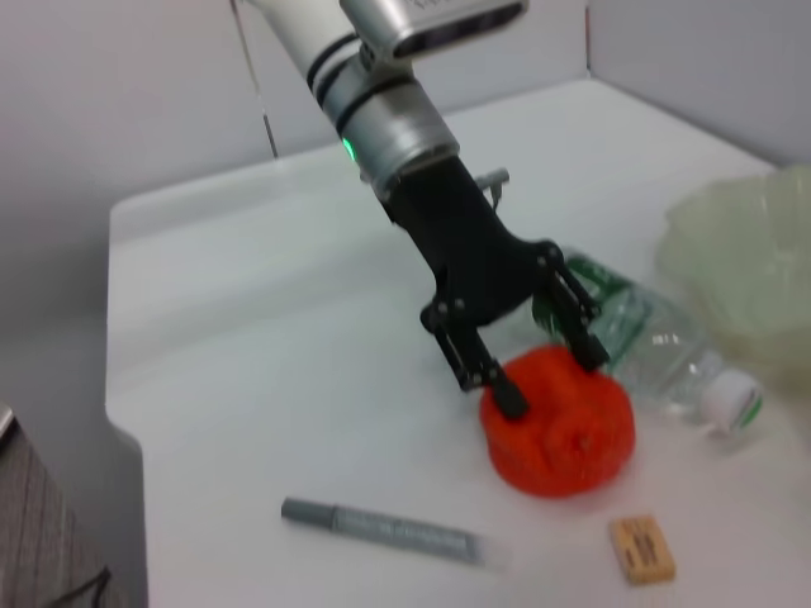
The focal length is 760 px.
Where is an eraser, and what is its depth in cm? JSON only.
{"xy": [638, 538], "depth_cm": 38.1}
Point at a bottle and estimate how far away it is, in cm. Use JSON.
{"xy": [665, 361], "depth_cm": 49.3}
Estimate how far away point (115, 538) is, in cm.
107.9
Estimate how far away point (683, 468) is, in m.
0.428
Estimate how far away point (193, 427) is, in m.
0.519
